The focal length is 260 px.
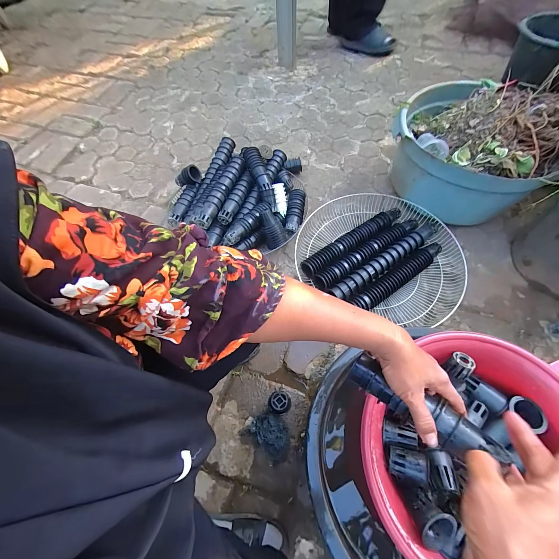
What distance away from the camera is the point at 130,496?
0.191 m

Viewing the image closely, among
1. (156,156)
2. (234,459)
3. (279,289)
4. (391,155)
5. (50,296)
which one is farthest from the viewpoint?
(156,156)

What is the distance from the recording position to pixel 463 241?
77.6 centimetres

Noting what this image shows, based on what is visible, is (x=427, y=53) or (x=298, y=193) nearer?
(x=298, y=193)

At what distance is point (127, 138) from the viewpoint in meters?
1.103

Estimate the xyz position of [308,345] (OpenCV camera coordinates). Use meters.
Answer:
(0.074, 0.172, 0.663)

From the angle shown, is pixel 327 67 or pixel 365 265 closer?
pixel 365 265

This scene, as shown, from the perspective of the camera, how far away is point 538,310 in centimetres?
67.5

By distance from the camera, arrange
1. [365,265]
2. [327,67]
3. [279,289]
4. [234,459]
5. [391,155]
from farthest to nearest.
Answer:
[327,67]
[391,155]
[365,265]
[234,459]
[279,289]

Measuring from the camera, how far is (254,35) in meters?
1.439

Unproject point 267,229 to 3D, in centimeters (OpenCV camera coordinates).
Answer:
(-3.4, -14.0, 71.2)

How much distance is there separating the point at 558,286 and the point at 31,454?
0.996 meters

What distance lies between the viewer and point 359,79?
1.178 metres

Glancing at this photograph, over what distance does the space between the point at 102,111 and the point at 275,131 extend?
868 mm

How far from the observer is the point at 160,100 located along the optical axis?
3.875 ft

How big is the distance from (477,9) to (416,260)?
66.60 inches

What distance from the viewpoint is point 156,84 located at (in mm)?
1257

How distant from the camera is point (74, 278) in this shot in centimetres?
16.7

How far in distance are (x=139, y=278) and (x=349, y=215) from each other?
0.740m

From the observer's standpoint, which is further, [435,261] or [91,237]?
[435,261]

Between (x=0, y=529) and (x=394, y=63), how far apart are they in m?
1.743

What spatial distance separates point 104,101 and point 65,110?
0.184 metres

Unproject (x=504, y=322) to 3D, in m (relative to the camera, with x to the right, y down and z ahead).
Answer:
(0.585, 0.112, 0.666)
